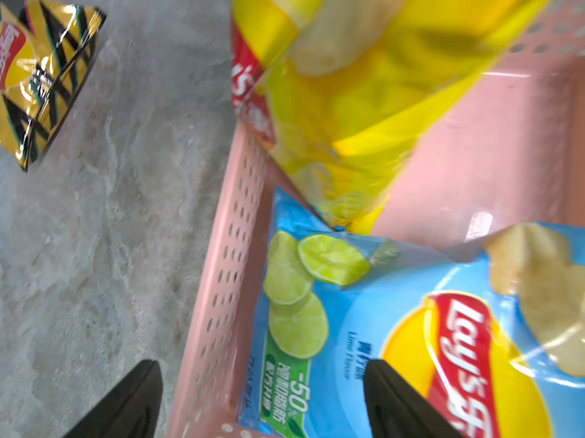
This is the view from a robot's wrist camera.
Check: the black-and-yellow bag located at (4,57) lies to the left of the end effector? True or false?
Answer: True.
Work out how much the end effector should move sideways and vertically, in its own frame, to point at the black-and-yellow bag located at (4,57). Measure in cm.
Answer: In gripper coordinates, pointing the fingers straight at the black-and-yellow bag located at (4,57) calls for a shift of 25 cm left and 12 cm up.
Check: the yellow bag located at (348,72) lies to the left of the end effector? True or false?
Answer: False.
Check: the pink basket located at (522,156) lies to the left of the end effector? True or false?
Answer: False.
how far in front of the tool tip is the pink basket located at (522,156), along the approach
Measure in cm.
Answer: The along-axis distance from the fingertips to the pink basket located at (522,156) works out to 14 cm.
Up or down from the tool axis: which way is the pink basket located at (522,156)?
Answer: For pointing at the pink basket located at (522,156), the required vertical shift in gripper coordinates is up.
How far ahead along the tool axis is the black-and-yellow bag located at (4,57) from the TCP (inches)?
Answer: The remaining forward travel before the fingers are even with the black-and-yellow bag located at (4,57) is 9 in.
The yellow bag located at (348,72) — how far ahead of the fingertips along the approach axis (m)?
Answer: Ignoring sideways offset, the yellow bag located at (348,72) is ahead of the fingertips along the gripper's pointing direction by 0.03 m.
